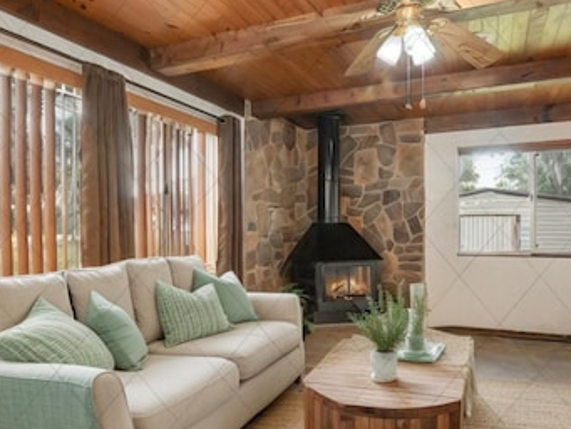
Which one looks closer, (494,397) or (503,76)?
(494,397)

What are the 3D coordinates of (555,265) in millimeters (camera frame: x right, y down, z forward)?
(2595, 494, 4381)

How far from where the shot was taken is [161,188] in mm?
3621

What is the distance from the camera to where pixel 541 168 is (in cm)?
460

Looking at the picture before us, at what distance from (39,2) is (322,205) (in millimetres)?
3170

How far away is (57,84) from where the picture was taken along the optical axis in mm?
2715

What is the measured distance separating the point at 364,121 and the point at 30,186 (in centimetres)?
355

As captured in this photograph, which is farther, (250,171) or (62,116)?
(250,171)

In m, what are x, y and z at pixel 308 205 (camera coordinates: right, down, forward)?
(0.28, -0.10, 5.44)

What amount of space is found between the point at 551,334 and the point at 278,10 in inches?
153

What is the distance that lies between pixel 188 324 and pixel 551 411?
219 centimetres

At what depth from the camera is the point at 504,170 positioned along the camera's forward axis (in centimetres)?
472

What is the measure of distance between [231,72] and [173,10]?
108cm

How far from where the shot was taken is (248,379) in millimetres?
2471

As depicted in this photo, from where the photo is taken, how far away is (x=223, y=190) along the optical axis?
4.13 metres

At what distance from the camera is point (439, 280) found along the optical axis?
4844 millimetres

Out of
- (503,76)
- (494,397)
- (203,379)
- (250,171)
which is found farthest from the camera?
(250,171)

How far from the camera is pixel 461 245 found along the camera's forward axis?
15.8 feet

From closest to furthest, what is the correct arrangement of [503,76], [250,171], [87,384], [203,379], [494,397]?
[87,384] < [203,379] < [494,397] < [503,76] < [250,171]

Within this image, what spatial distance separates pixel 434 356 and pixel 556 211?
9.69ft

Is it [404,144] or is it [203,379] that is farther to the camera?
[404,144]

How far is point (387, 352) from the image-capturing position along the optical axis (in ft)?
6.86

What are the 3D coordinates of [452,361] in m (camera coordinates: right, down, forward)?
(0.87, 0.76, 2.36)
